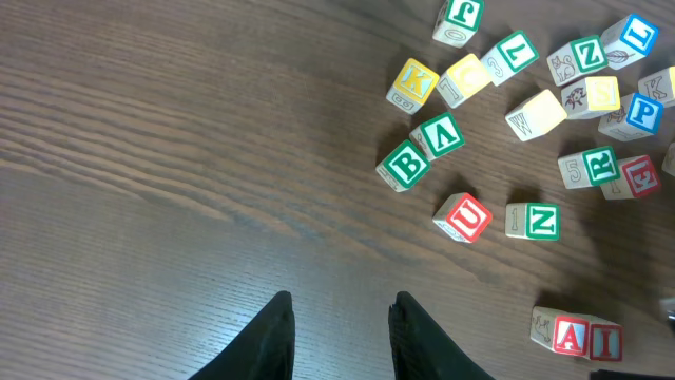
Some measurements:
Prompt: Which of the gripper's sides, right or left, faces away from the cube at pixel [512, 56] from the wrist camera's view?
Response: left

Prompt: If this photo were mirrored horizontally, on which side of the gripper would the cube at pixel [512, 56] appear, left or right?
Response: left

